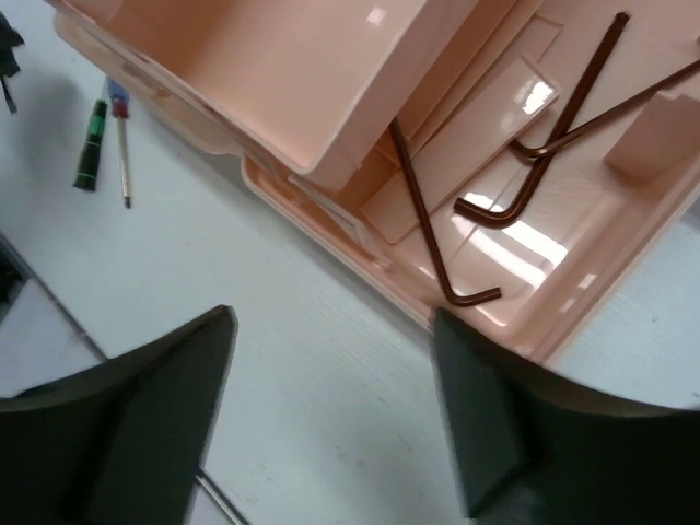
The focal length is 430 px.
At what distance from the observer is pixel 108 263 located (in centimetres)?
43.5

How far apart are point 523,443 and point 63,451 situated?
73 millimetres

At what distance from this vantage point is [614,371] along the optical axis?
28.9cm

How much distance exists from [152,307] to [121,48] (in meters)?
0.27

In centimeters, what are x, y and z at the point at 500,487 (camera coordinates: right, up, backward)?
(3.0, -4.4, -8.5)

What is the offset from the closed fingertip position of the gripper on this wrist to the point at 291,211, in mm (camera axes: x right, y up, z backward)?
(-30, 52, -113)

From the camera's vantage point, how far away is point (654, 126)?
231 millimetres

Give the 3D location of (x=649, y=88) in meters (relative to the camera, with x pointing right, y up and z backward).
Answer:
(0.208, 0.126, -0.294)

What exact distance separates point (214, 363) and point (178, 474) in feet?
0.11

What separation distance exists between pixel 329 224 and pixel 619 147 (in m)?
0.19

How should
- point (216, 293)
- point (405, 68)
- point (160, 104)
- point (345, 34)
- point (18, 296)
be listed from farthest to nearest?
point (18, 296) > point (216, 293) > point (160, 104) > point (345, 34) > point (405, 68)

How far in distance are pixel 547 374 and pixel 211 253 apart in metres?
0.35

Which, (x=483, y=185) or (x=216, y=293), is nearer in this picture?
(x=483, y=185)

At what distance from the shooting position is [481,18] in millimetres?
311

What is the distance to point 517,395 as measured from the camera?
0.253 feet

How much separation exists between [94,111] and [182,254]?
196mm

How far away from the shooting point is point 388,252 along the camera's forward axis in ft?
1.11

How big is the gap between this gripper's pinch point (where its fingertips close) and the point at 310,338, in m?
0.22

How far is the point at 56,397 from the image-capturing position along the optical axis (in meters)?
0.07

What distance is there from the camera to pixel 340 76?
0.763 ft

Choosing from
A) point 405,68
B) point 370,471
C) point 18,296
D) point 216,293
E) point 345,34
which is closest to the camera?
point 405,68

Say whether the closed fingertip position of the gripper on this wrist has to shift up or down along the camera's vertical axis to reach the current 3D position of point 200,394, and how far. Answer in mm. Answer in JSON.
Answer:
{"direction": "down", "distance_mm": 18}

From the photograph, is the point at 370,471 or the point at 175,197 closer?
the point at 370,471

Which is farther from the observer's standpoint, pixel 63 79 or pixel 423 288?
pixel 63 79

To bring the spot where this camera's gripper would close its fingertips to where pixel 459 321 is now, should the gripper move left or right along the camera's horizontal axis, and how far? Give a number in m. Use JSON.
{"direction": "right", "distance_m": 0.039}

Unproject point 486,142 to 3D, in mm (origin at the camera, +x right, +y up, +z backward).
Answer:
(98, 91, -308)

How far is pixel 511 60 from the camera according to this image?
1.049ft
